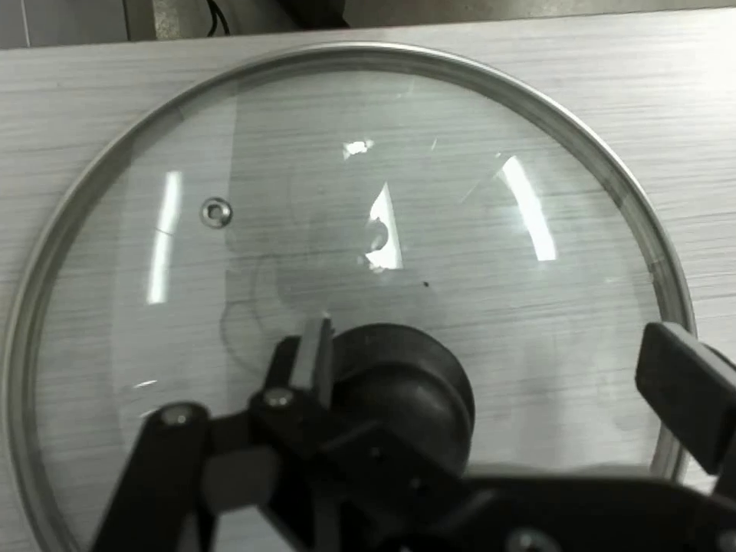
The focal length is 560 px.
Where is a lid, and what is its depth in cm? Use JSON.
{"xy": [357, 182], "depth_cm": 21.4}
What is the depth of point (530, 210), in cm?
22.0
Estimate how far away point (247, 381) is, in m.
0.21
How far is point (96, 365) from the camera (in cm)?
20.8
